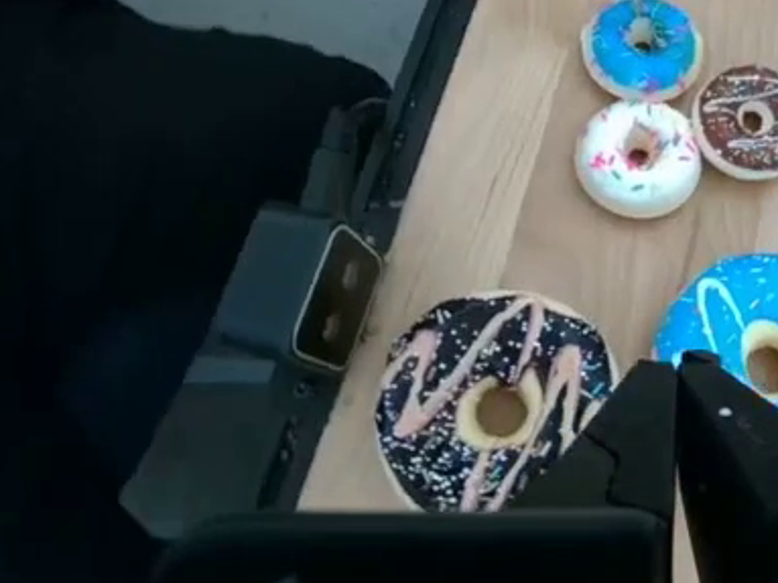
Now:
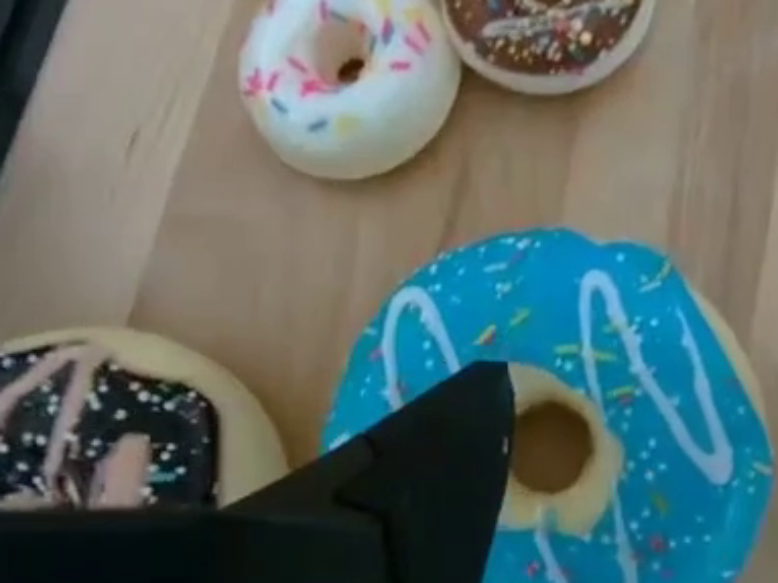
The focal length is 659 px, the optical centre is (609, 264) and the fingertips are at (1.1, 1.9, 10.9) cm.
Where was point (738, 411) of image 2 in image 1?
out of view
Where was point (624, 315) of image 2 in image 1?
out of view
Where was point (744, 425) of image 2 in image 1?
out of view
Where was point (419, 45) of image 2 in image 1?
[693, 148]
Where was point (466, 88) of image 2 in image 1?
[699, 171]
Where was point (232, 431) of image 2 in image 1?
[609, 349]
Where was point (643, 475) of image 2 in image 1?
out of view
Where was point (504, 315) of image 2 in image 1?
[762, 295]
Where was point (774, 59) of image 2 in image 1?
out of view
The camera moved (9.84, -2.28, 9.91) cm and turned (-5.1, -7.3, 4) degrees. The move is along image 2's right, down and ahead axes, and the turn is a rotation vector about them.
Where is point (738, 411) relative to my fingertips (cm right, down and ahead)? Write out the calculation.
In image 1: out of view, so can't triangulate
Estimated depth ≈ 11.2 cm
Right of the camera = (x − centre x) × depth ÷ focal length = (738 − 609) × 11.2 ÷ 659 = 2.2 cm
Down from the camera = (y − centre y) × depth ÷ focal length = (411 − 264) × 11.2 ÷ 659 = 2.5 cm
Offset = (right, down, depth) − fingertips = (2.2, 2.5, 11.2) − (1.1, 1.9, 10.9) = (1.1, 0.6, 0.3) cm
Between the fingers? yes
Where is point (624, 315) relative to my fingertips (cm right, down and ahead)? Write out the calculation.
In image 1: out of view, so can't triangulate
Estimated depth ≈ 11.5 cm
Right of the camera = (x − centre x) × depth ÷ focal length = (624 − 609) × 11.5 ÷ 659 = 0.3 cm
Down from the camera = (y − centre y) × depth ÷ focal length = (315 − 264) × 11.5 ÷ 659 = 0.9 cm
Offset = (right, down, depth) − fingertips = (0.3, 0.9, 11.5) − (1.1, 1.9, 10.9) = (-0.8, -1.0, 0.6) cm
Between the fingers? maybe
